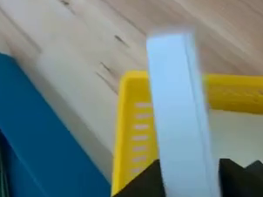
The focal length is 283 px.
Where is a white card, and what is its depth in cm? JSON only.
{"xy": [180, 147], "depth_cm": 8.3}
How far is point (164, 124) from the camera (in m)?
0.085
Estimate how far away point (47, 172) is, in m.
0.205
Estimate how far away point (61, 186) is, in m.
0.205
